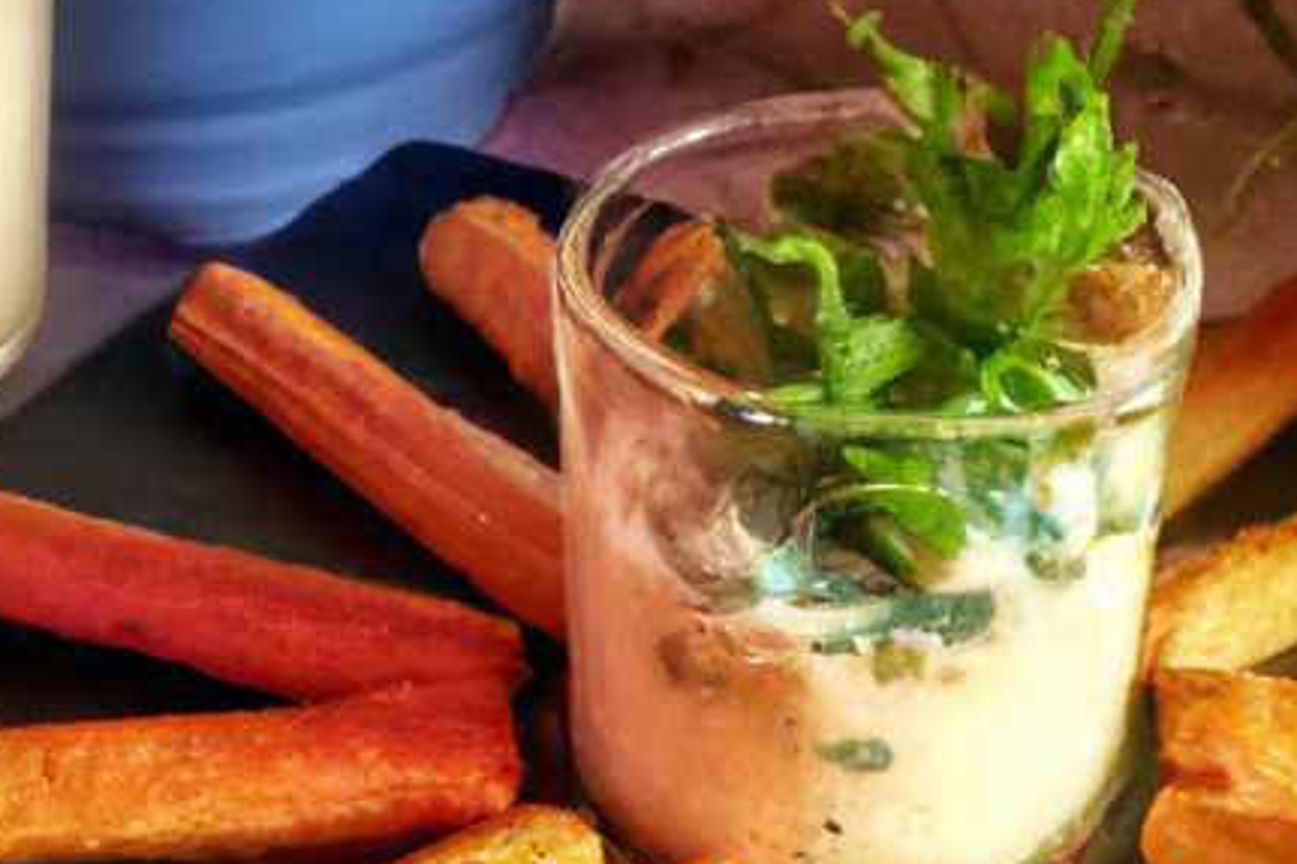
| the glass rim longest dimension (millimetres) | 59 |
